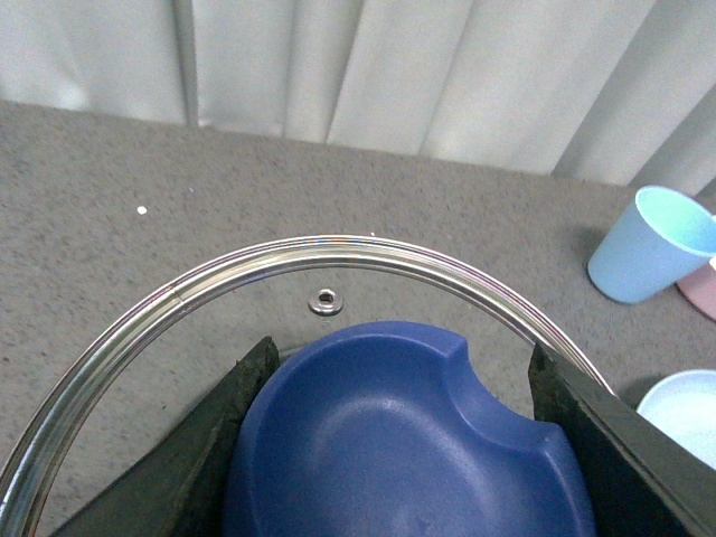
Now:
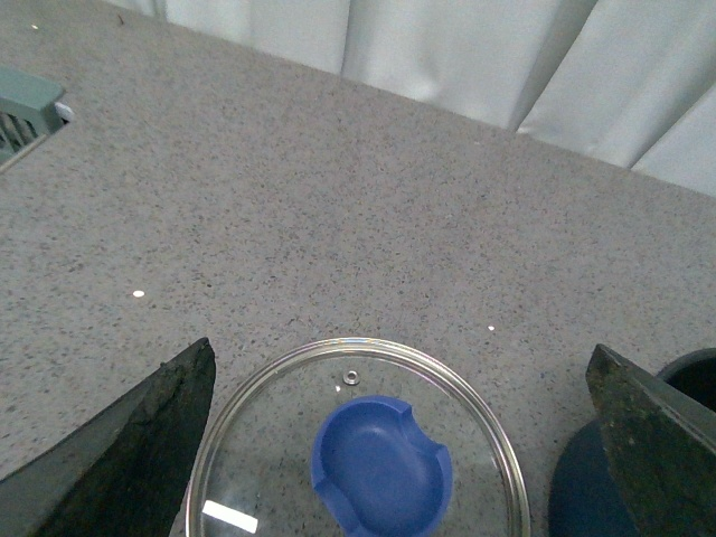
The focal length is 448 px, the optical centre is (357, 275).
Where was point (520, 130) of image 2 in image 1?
[200, 123]
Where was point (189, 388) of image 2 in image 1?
on the gripper
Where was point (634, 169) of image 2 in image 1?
[329, 142]
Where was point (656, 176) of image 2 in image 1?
[351, 145]
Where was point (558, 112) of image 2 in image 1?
[225, 98]
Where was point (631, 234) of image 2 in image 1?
[315, 214]
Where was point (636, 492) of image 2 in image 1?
on the gripper
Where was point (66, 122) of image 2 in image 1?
out of view
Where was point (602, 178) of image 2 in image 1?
[291, 159]
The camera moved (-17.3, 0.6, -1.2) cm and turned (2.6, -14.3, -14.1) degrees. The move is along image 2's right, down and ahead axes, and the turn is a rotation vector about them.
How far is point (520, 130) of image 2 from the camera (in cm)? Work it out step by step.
In image 1: (200, 123)
Lens distortion: small
With the camera's turn undone = (200, 123) rotated by (-2.6, 14.3, 14.1) degrees = (354, 133)
Parallax in x = 354 - 520 = -166 px
Pixels from centre = 354 - 357 = -3 px
Depth = (focal length * move right - pixels from centre * move ahead) / parallax = (448 * (-17.3) - (-3) * (-1.2)) / (-166) = (-7750.4 - 3.6) / (-166) = -7754 / (-166) = 46.7 cm
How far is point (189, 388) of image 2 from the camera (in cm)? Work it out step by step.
In image 1: it moves with the camera, so can't triangulate
Depth ~ 8.4 cm
